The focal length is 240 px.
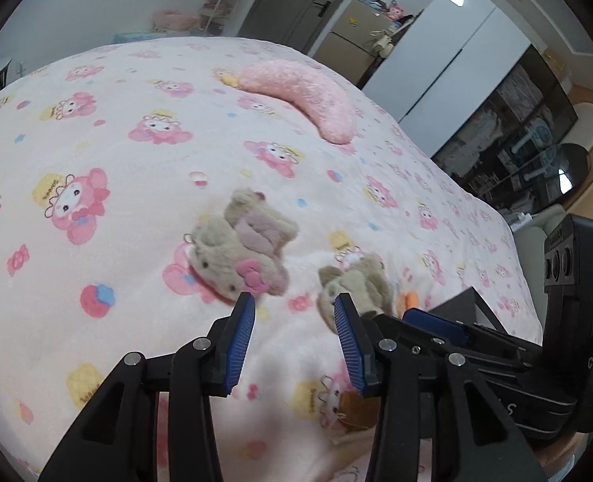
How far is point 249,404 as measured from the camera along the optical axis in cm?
16.6

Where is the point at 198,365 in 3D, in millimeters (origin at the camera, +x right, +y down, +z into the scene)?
(-33, 42, 68)

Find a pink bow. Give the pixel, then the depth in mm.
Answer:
[252, 278], 189 mm

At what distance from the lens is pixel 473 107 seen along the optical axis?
123.4 centimetres

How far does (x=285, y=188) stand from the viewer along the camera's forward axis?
1.077ft

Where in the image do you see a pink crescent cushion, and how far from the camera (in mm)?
(306,97), 521 mm

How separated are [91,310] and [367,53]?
206.6cm

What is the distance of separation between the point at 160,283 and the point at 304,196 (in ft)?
0.759

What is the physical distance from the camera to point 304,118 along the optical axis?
536 millimetres

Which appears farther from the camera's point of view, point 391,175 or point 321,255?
point 391,175

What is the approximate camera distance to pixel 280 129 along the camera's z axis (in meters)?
0.421

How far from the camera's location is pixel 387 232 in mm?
409

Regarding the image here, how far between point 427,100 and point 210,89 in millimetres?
1705

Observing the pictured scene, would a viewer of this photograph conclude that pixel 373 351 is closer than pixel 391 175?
Yes

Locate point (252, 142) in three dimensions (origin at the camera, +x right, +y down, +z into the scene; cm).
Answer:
(-6.8, -15.4, 34.8)

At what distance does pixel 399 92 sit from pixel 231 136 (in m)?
1.713

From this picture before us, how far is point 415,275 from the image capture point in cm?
37.7

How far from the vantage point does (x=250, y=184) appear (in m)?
0.295

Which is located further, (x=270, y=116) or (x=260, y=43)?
(x=260, y=43)

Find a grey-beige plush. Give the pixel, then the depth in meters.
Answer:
(356, 288), 0.244 meters
